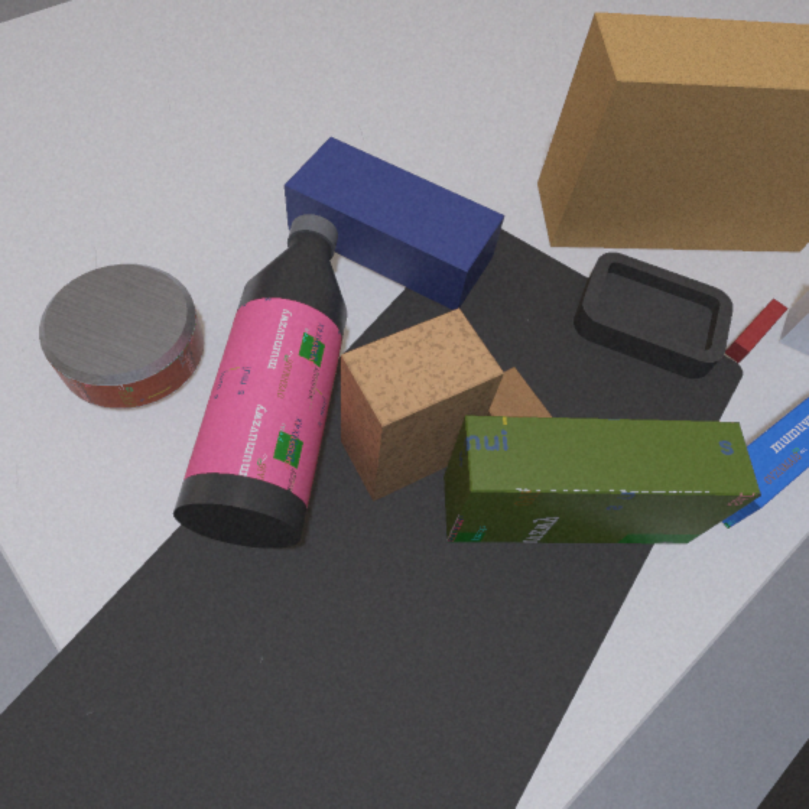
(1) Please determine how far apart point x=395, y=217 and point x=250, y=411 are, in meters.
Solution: approx. 0.170 meters
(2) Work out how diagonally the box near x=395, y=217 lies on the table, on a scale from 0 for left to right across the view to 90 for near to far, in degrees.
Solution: approx. 29°
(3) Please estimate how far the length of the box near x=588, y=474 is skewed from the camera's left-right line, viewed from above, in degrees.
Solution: approx. 1°
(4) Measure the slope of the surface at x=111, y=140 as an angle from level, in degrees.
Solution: approx. 0°
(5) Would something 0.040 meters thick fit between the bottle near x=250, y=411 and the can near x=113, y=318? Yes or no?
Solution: no
